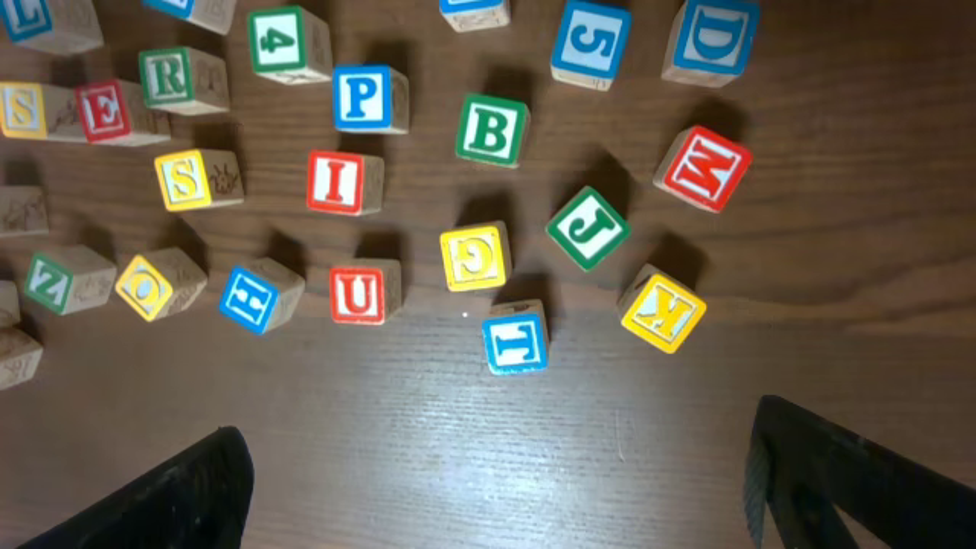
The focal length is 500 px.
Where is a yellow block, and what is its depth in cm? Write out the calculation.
Position in the image: (662, 317)
Endpoints: (646, 341), (682, 286)
Apparent size = sqrt((682 - 646)^2 + (341 - 286)^2) = 66 px
Actual size ≈ 3.2 cm
Distance from the camera = focal length * actual size / apparent size = 500 * 3.2 / 66 = 24.2 cm
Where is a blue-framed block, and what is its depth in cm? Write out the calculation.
Position in the image: (571, 35)
Endpoints: (560, 31), (625, 47)
Apparent size = sqrt((625 - 560)^2 + (47 - 31)^2) = 67 px
Actual size ≈ 3.0 cm
Distance from the camera = focal length * actual size / apparent size = 500 * 3.0 / 67 = 22.4 cm
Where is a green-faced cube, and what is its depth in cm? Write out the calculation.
Position in the image: (493, 130)
Endpoints: (486, 161), (499, 97)
Apparent size = sqrt((499 - 486)^2 + (161 - 97)^2) = 65 px
Actual size ≈ 3.0 cm
Distance from the camera = focal length * actual size / apparent size = 500 * 3.0 / 65 = 23.1 cm
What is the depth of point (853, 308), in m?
0.252
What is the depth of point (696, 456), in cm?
28.0
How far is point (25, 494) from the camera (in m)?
0.373
